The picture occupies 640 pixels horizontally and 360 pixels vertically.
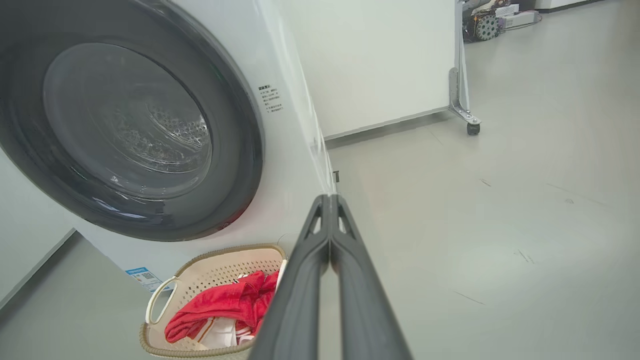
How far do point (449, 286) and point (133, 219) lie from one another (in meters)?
0.653

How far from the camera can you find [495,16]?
6.569ft

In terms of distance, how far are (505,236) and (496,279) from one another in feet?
0.407

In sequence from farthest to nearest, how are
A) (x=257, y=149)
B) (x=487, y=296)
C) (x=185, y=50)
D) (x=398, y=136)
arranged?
(x=398, y=136) > (x=487, y=296) > (x=257, y=149) > (x=185, y=50)

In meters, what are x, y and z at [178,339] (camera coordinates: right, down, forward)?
(-0.237, 0.275, 0.411)

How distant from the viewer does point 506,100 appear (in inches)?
42.39

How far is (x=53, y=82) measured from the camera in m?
0.378

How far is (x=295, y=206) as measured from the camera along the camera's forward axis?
0.520m

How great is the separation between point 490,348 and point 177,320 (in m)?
0.536

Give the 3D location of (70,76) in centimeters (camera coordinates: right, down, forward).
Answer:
(-40.2, -16.6, 38.2)

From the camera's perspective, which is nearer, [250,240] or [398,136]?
[250,240]

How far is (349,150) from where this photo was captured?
1094 mm

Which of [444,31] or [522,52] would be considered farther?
[522,52]

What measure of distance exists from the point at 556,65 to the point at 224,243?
5.832 feet

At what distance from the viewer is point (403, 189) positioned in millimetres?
788

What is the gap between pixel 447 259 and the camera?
55.1 cm

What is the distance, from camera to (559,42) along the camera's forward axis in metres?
1.496

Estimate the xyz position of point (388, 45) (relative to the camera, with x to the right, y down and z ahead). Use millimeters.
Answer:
(257, -483, 887)

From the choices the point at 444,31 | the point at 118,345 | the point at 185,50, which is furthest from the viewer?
the point at 444,31

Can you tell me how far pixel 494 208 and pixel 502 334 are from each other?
1.064 ft

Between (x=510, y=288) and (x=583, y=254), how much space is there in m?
0.176

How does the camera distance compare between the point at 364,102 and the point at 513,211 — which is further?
the point at 364,102

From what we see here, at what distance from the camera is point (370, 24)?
2.777ft
